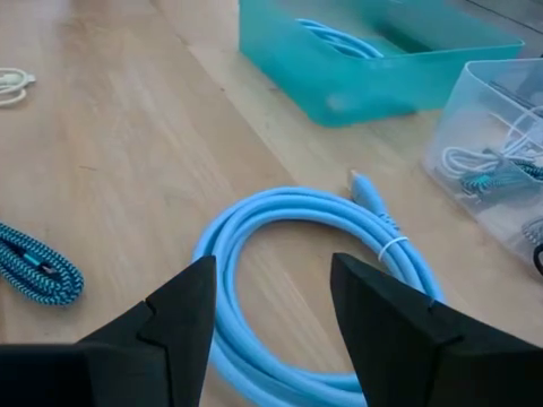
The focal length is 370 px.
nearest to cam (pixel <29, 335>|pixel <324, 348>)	pixel <29, 335>
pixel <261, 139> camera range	29.9 cm
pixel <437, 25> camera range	47.6 cm
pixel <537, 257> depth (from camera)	25.9 cm
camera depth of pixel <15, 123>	24.6 cm
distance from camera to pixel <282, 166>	28.0 cm
